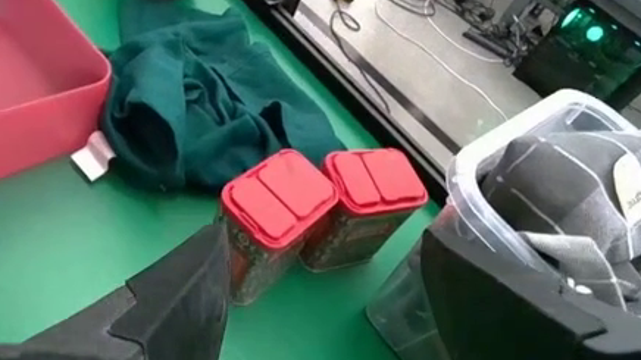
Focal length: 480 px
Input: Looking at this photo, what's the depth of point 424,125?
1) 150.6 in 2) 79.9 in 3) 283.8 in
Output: 2)
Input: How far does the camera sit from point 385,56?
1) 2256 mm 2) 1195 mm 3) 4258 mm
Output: 1)
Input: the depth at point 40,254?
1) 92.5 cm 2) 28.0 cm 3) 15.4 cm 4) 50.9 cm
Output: 2)
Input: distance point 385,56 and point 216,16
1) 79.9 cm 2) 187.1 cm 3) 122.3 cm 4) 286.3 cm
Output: 2)
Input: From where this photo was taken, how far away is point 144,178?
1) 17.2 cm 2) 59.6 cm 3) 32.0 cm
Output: 3)
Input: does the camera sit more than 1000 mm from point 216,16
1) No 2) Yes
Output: 1)
